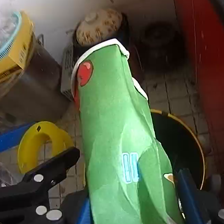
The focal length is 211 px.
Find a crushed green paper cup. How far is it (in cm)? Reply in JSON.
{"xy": [122, 146], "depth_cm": 9.9}
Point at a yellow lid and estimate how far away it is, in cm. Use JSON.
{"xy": [40, 143], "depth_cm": 19.6}
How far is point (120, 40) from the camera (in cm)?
79.7
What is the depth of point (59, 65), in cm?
104.4
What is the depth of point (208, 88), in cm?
57.4
